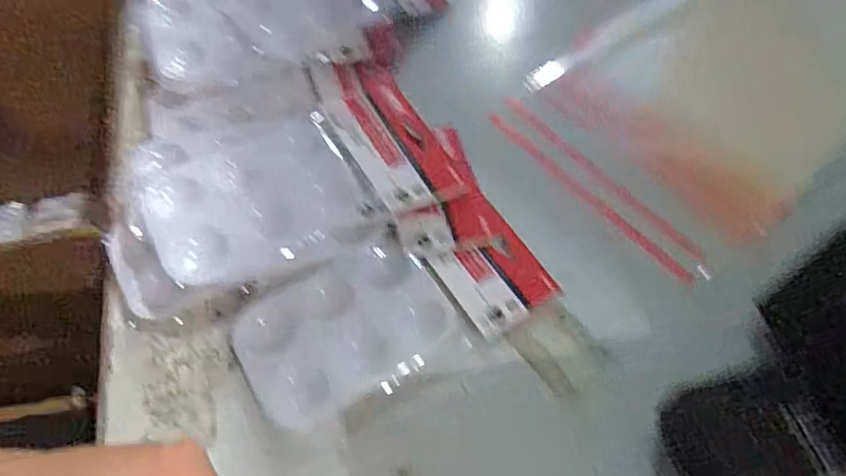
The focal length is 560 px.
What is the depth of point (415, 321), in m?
0.339
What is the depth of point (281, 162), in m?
0.368
